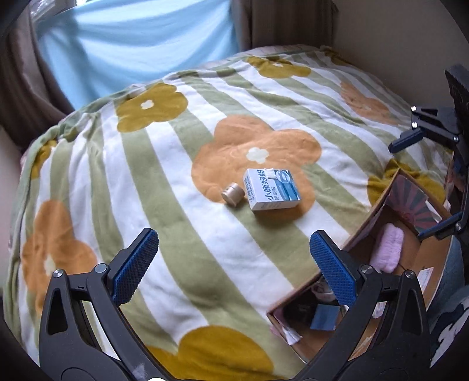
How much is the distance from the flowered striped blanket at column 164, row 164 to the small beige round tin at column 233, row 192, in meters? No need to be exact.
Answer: about 0.18 meters
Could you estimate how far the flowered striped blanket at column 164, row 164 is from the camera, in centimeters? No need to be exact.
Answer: about 38 centimeters
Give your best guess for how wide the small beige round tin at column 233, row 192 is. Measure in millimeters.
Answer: about 36 millimeters
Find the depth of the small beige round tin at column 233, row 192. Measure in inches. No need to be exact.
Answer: about 12 inches
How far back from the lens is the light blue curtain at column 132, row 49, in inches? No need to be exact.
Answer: about 26 inches
